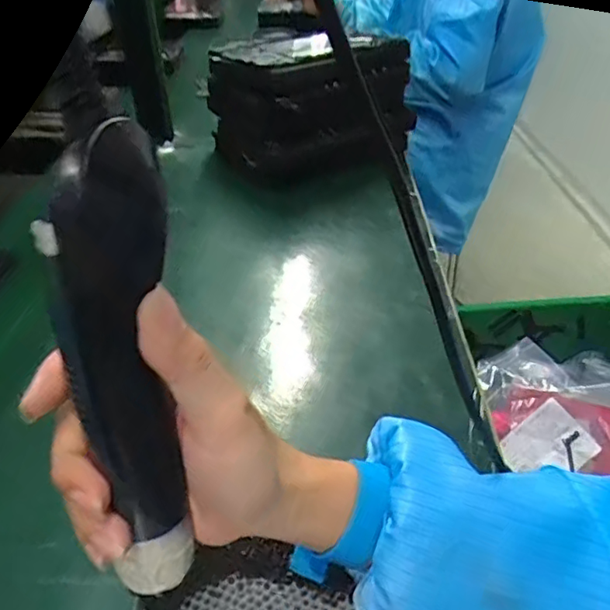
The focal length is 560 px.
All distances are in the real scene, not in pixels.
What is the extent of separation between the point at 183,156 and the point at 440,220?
55.1cm

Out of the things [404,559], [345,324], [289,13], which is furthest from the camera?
[289,13]

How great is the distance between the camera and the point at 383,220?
0.630m

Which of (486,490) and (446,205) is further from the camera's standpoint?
(446,205)

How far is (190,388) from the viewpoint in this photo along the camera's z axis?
200mm

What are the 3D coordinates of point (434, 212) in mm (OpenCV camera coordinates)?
(254, -181, 1090)

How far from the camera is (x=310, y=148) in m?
0.694

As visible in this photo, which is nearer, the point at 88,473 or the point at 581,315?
the point at 88,473

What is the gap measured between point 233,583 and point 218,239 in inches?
16.22

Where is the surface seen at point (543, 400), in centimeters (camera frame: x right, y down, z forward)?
(28.6, 11.4, 66.8)

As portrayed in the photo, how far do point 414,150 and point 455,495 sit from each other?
0.865 metres

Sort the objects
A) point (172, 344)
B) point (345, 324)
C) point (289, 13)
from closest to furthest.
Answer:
point (172, 344) → point (345, 324) → point (289, 13)

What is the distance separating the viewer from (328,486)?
0.245m

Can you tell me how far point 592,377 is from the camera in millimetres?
735

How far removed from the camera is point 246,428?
0.211m

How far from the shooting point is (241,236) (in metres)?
0.631

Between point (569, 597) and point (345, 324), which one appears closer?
point (569, 597)

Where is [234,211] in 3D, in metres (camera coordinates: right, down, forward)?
(-0.084, -0.112, 0.664)

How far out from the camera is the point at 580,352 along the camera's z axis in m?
0.734

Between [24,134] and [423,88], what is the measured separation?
0.590 m

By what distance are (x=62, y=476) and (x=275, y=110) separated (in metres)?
0.542

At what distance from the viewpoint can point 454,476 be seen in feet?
0.796

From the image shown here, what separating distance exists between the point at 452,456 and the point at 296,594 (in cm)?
12.0
